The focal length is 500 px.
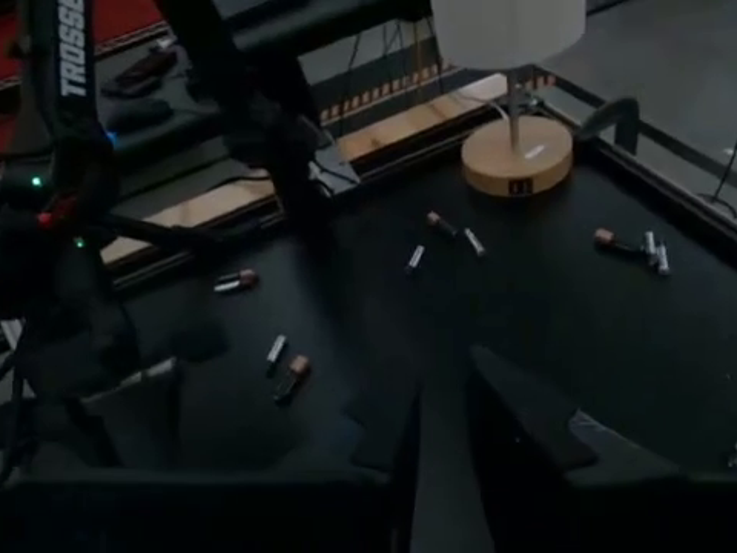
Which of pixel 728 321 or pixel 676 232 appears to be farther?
pixel 676 232

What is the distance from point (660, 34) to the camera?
2552mm

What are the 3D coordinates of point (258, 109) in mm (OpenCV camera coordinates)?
(-126, -192, 582)

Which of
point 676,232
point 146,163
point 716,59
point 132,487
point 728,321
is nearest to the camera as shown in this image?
point 132,487

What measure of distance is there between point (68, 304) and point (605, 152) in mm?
593

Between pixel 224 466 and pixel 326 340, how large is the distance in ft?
0.511

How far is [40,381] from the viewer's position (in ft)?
1.083

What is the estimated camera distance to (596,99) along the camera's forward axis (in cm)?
225.3

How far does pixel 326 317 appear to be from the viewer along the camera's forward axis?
55.9cm

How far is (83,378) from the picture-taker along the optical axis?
0.339m

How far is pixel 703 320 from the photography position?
436 mm

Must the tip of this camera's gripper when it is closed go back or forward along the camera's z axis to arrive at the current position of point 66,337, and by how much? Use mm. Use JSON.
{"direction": "forward", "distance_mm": 241}

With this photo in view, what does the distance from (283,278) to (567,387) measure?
13.88 inches

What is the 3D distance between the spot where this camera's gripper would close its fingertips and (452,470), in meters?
0.330

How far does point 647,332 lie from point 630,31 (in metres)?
2.865

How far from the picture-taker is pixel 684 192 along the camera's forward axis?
528 mm

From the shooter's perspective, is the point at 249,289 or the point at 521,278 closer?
the point at 521,278

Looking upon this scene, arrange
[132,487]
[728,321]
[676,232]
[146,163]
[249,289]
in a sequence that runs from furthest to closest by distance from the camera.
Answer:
[146,163], [249,289], [676,232], [728,321], [132,487]

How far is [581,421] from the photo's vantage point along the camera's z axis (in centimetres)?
7.0

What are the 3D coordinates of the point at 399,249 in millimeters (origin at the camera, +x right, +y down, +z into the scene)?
(39, -32, 607)

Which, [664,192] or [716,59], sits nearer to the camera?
[664,192]

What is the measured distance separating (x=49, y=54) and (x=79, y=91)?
29 millimetres

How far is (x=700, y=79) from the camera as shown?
7.137 ft

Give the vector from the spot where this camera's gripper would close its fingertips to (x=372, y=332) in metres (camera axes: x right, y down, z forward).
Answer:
(-0.010, 0.040, 0.418)

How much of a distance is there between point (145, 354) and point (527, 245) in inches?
15.74

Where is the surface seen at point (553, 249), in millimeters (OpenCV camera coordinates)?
(204, -30, 543)

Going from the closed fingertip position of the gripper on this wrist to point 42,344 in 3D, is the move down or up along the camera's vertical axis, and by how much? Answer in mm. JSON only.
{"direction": "down", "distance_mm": 28}
